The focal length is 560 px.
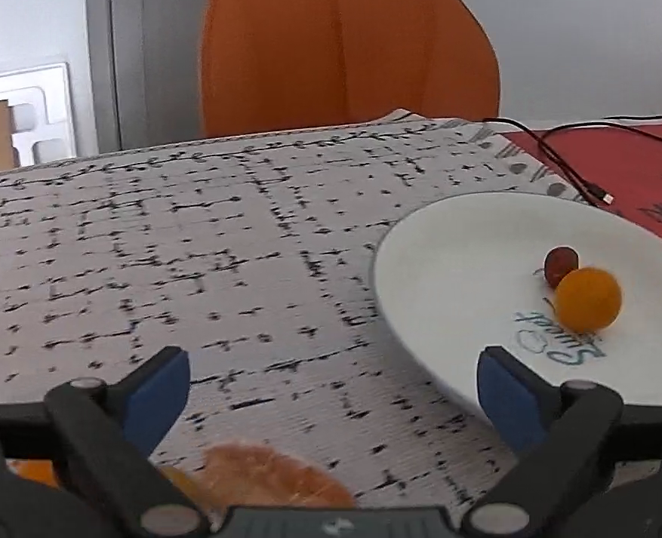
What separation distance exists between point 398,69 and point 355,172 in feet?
1.42

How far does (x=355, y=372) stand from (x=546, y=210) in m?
0.17

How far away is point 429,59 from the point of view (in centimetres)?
80.2

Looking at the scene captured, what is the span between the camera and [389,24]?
2.552 feet

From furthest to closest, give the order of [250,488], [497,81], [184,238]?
[497,81]
[184,238]
[250,488]

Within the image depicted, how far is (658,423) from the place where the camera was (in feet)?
0.27

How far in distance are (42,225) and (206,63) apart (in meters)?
0.34

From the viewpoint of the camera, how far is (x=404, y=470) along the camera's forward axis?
222 millimetres

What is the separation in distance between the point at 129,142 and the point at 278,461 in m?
1.60

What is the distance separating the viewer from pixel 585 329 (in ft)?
0.92

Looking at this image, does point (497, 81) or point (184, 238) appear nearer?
point (184, 238)

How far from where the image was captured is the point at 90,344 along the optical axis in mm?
264

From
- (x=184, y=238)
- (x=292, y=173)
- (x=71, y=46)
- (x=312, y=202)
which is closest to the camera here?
(x=184, y=238)

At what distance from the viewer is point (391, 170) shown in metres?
0.44

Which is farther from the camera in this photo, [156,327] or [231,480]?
[156,327]

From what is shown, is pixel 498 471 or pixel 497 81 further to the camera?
pixel 497 81

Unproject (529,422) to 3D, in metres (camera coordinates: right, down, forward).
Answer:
(0.041, 0.033, 0.110)

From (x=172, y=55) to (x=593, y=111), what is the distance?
1170 millimetres

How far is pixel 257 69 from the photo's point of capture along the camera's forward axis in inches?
26.09

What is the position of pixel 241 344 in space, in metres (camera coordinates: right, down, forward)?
(-0.045, 0.038, 0.277)

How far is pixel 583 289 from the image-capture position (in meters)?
0.28

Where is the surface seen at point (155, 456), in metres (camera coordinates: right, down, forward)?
(-0.073, 0.080, 0.220)

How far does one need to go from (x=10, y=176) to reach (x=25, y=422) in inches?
16.06
